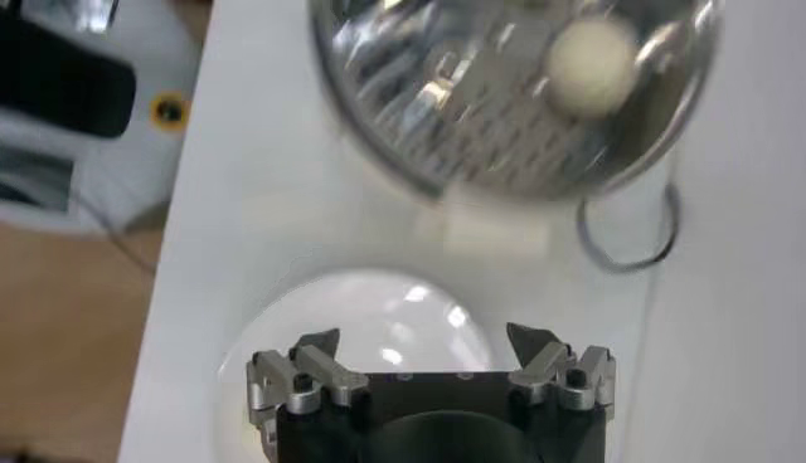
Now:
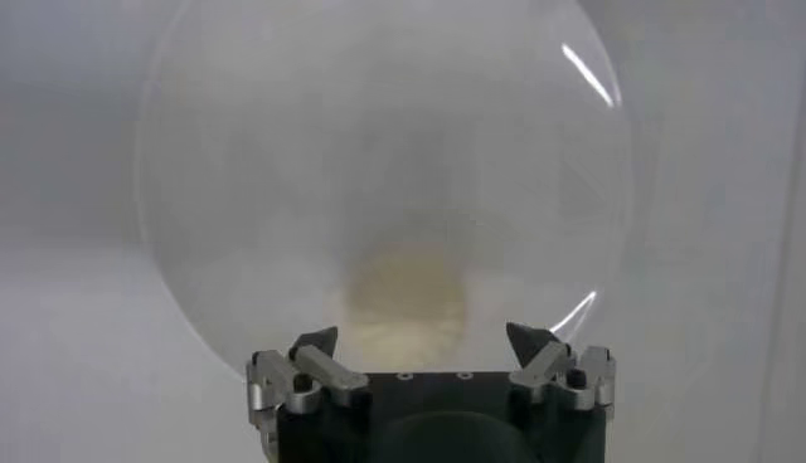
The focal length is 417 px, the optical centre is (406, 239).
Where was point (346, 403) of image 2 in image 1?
on the gripper
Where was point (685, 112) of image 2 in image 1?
hidden
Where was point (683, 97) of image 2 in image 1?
hidden
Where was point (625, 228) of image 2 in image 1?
hidden
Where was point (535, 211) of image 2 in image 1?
hidden
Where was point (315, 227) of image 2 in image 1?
hidden
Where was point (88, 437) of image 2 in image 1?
out of view
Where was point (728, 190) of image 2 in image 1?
hidden
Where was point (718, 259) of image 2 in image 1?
out of view
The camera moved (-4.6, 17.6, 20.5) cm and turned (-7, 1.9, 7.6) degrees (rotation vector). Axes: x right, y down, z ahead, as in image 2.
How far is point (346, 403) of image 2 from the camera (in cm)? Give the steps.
Match in image 1: it moves with the camera, so can't triangulate
Estimated depth ≈ 14.7 cm
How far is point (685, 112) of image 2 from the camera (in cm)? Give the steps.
Match in image 1: hidden, so can't triangulate
Estimated depth ≈ 33.1 cm
